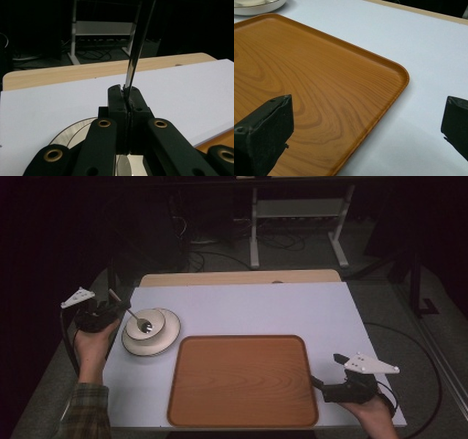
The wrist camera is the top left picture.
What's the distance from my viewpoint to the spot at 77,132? About 17.8 centimetres
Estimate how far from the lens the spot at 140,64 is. About 53.8 centimetres
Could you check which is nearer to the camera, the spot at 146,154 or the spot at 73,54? The spot at 146,154
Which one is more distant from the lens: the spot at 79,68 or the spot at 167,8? The spot at 167,8
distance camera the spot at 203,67 About 58.1 centimetres
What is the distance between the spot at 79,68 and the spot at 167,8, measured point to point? About 236.8 centimetres
